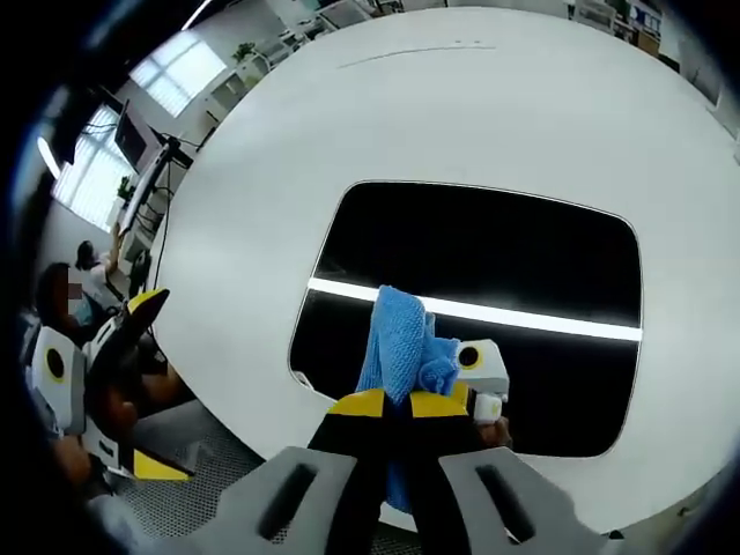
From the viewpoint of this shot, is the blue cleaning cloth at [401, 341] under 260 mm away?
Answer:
yes
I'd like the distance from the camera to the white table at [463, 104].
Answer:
183 mm
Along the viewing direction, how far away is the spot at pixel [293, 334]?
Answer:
161 mm
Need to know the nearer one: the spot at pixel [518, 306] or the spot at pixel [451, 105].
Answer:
the spot at pixel [518, 306]
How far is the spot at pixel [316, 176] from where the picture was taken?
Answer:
207 mm
